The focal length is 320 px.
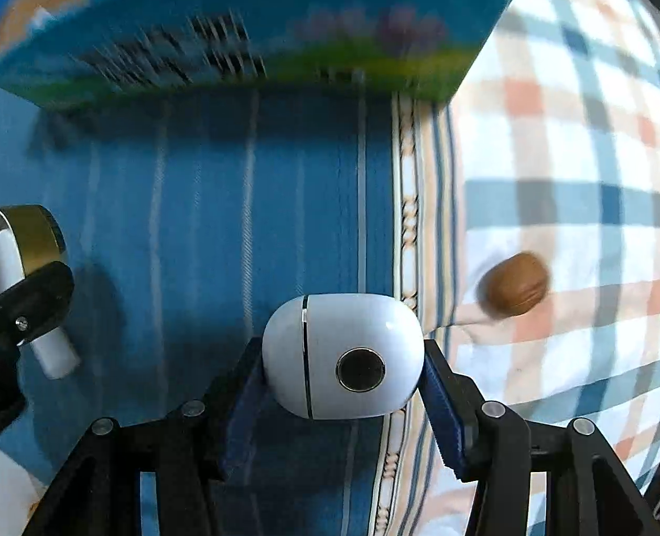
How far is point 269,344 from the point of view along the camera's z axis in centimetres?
10.5

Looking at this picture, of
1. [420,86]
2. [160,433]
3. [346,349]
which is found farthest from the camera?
[420,86]

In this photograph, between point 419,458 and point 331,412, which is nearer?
point 331,412

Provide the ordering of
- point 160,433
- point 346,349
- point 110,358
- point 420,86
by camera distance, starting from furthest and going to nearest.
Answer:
1. point 110,358
2. point 420,86
3. point 346,349
4. point 160,433

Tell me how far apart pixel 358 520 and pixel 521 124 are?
0.304 metres

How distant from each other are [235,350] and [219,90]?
0.561ft

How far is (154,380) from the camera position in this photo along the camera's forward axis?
19.5 centimetres

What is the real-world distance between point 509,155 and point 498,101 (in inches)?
1.53

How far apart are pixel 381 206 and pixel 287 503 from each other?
0.216 meters

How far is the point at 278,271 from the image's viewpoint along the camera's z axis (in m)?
0.187

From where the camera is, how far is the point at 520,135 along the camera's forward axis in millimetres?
172

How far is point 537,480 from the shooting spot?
0.181 metres

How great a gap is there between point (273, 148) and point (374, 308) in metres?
0.128

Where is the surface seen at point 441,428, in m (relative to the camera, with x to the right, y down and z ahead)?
(0.033, 0.048, 0.084)

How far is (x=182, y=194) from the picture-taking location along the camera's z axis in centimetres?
18.9

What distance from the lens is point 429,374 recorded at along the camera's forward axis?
0.101 meters

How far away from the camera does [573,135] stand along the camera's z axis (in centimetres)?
16.8

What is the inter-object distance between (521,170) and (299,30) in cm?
15.5

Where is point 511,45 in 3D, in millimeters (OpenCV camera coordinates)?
(134, -166, 169)

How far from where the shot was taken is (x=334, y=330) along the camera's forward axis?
0.101 meters

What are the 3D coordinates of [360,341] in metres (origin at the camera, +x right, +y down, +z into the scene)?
(0.010, 0.023, 0.100)

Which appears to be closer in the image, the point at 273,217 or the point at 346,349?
the point at 346,349

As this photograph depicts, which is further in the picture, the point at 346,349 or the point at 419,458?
the point at 419,458
